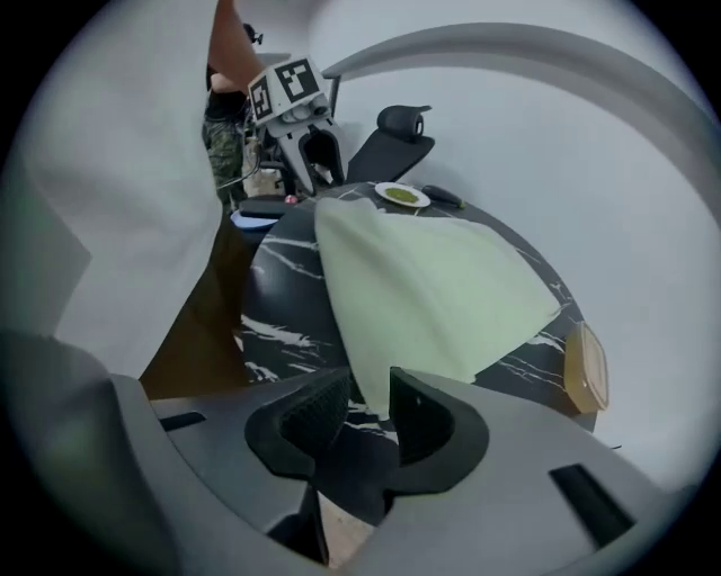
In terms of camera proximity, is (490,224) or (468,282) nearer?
(468,282)

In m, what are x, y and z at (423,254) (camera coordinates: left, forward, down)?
(-0.093, 0.268, -0.051)

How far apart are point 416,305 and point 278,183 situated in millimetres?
2690

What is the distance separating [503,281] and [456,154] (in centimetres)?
77.2

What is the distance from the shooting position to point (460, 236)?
0.346 meters

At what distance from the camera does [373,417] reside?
4.89 inches

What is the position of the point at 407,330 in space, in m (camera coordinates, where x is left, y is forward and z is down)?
(-0.044, 0.175, 0.047)

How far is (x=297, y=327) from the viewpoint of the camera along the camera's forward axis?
6.47 inches

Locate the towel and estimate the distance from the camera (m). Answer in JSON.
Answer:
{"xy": [428, 293], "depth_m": 0.211}

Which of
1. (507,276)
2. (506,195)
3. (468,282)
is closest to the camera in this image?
(468,282)

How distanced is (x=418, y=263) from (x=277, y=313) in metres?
0.203

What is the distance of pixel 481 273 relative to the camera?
0.271 metres

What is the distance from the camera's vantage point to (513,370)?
0.165 meters

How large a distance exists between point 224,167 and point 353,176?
43.70 inches

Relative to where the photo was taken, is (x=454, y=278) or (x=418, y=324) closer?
(x=418, y=324)

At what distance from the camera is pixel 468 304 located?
0.720ft

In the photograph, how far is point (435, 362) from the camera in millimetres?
158

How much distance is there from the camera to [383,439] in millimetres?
113
